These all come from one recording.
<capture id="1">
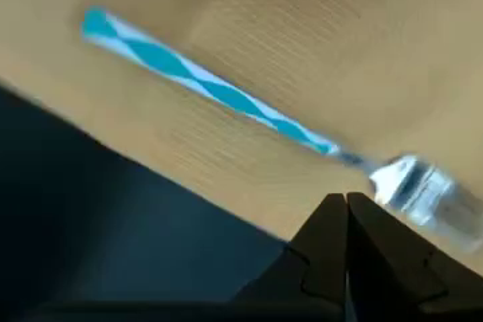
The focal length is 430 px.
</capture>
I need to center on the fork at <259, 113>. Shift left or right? left
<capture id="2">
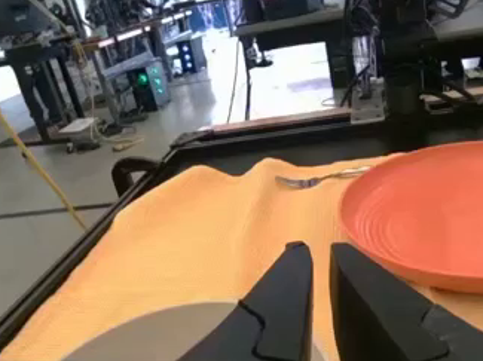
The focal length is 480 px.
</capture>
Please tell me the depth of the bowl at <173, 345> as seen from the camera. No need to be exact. roughly 30 cm
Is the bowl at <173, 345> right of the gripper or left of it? left
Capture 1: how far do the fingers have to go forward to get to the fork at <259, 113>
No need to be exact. roughly 6 cm
